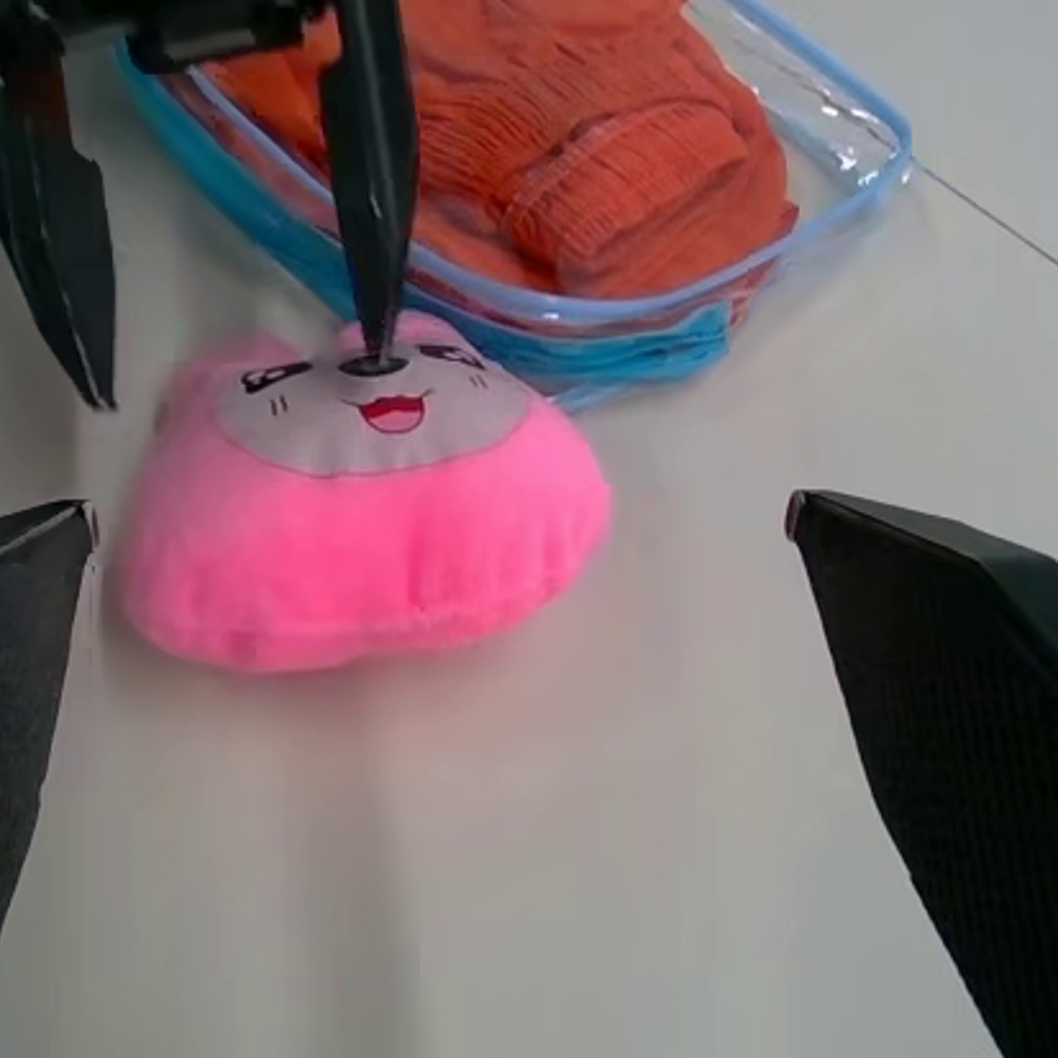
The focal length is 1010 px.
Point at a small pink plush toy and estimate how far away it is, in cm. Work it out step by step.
Pixel: (367, 526)
Endpoints: (123, 532), (592, 452)
Apparent size = √((592 - 123)² + (532 - 452)²) = 476 px
Real size ≈ 9.0 cm
Depth = focal length · real size / apparent size = 1010 · 9.0 / 476 = 19.1 cm
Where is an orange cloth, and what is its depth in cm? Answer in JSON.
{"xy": [557, 65], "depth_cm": 30.2}
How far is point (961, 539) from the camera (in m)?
0.08
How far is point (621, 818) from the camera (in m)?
0.20
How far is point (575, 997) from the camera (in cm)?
17.9
